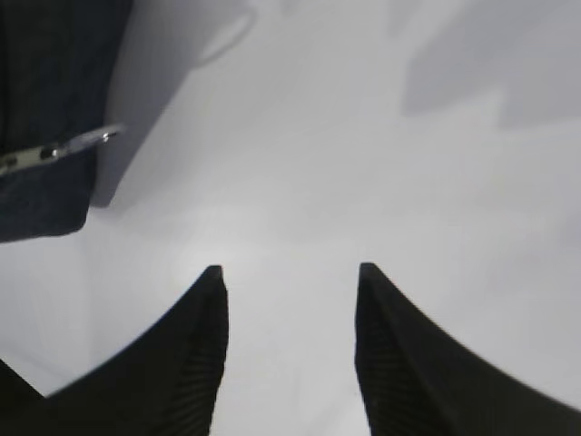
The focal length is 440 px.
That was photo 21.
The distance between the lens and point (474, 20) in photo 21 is 0.16 metres.
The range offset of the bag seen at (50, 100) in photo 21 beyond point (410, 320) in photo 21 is 0.08 metres.
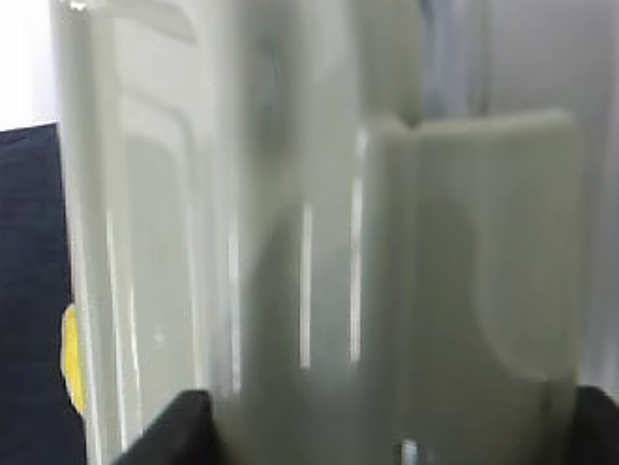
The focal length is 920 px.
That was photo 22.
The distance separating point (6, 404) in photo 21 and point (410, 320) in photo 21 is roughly 0.33 metres.
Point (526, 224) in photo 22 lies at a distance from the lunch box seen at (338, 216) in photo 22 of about 0.02 metres.
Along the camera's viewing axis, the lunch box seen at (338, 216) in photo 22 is 0.09 metres out.
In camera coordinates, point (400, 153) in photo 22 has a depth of 0.08 metres.
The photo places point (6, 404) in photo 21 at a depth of 0.31 metres.
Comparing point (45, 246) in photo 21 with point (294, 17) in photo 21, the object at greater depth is point (45, 246) in photo 21.
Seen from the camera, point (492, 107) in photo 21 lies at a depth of 0.17 metres.
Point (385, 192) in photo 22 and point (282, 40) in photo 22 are 0.02 metres apart.
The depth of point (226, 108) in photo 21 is 0.20 metres.
